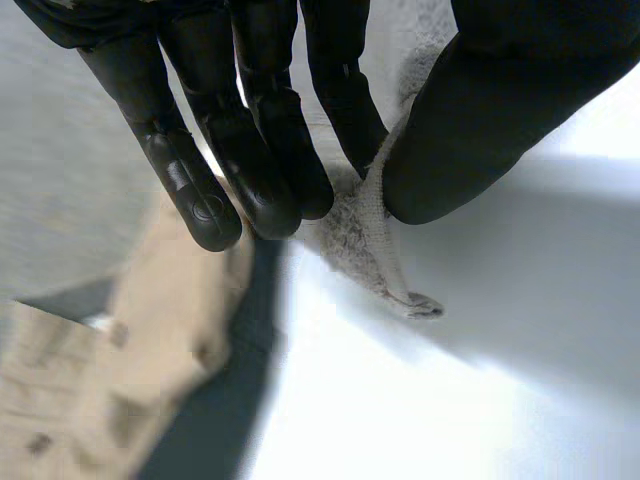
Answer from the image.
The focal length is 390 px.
<question>Please report the distance between the lens and point 6,124. Answer in inches. A rough figure will do.</question>
<answer>22 inches.</answer>
<question>How far away from the viewer does point 14,281 sit in inches? A rough figure will do.</question>
<answer>23 inches.</answer>
<question>Of point 96,316 and point 334,445, which sits deeper in the scene?</question>
<answer>Point 96,316.</answer>
<question>What is the distance between the camera and point 162,316 in inches? A rough figure will do.</question>
<answer>9 inches.</answer>
<question>Give the depth of point 78,63 relative to the camera. Answer in inches. A rough figure will do.</question>
<answer>23 inches.</answer>
<question>What is the distance between the camera and point 35,240 in inches? A rough figure will do.</question>
<answer>23 inches.</answer>
<question>What distance separates point 162,316 from point 334,445 in inches? A rough figure will do.</question>
<answer>5 inches.</answer>
